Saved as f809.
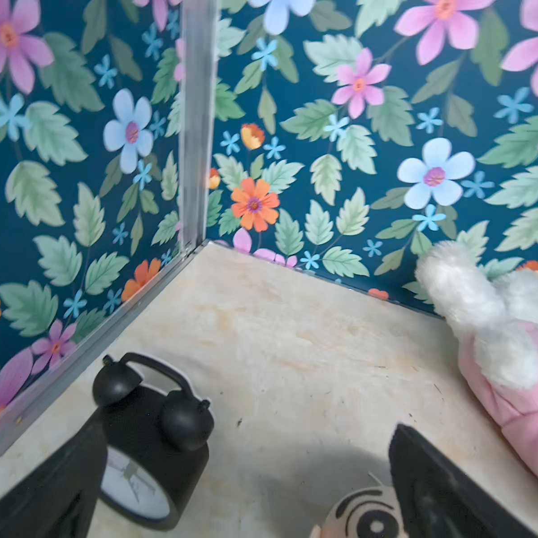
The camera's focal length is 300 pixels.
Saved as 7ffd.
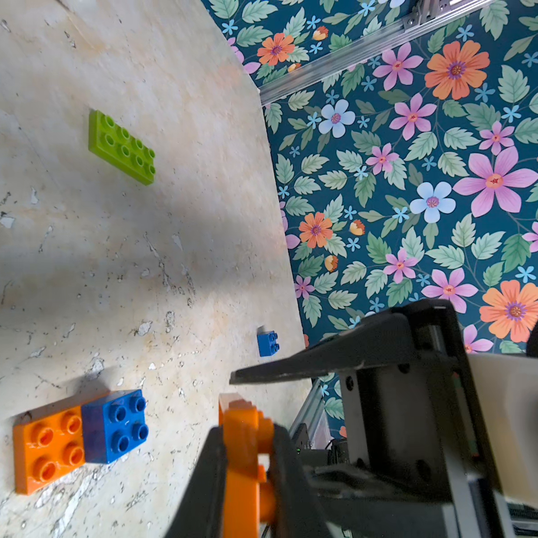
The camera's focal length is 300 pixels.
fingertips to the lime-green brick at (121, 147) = 23.9 centimeters
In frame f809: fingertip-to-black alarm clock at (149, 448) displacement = 6.1 centimeters left; 8.1 centimeters down; 5.3 centimeters forward
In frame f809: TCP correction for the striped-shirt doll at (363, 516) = 6.9 centimeters right; 12.0 centimeters down
